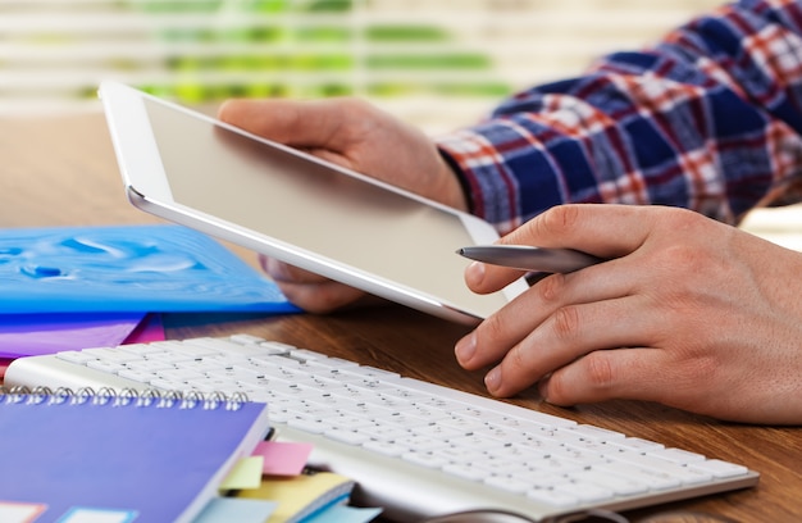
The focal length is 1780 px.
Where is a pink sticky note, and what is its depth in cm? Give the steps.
Position in the image: (283, 456)
Endpoints: (254, 454), (308, 458)
Size in pixels = √((308 - 254)² + (458 - 454)²) = 54 px
Physical size ≈ 1.7 cm
Distance = focal length · physical size / size in pixels = 1780 · 1.7 / 54 = 56.0 cm
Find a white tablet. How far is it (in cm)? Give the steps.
Position in the image: (295, 205)
Endpoints: (110, 128), (518, 294)
Size in pixels = √((518 - 110)² + (294 - 128)²) = 440 px
Physical size ≈ 19.3 cm
Distance = focal length · physical size / size in pixels = 1780 · 19.3 / 440 = 78.1 cm
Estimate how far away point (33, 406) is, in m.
0.604
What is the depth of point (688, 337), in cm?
69.9
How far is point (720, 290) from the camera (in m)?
0.710
